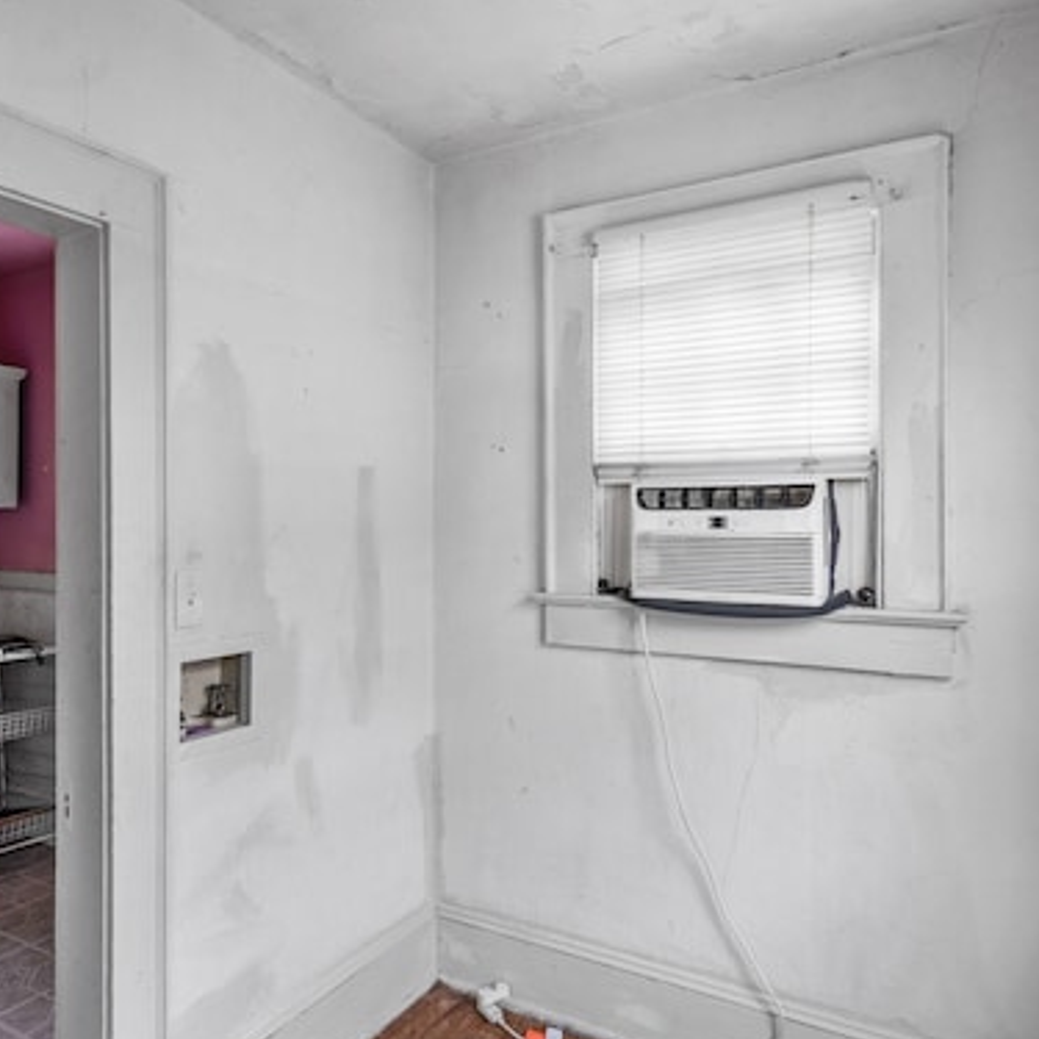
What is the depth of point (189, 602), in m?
1.90
